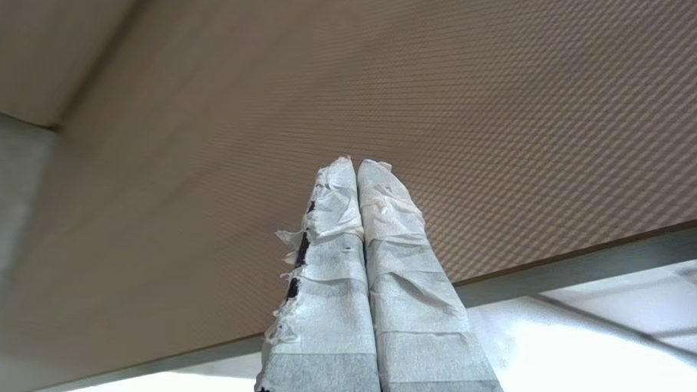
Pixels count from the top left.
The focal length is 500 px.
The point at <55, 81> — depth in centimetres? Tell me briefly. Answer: Close to 63.8 cm.
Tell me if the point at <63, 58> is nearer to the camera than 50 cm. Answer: no
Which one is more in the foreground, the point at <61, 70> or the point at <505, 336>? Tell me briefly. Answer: That's the point at <61, 70>.
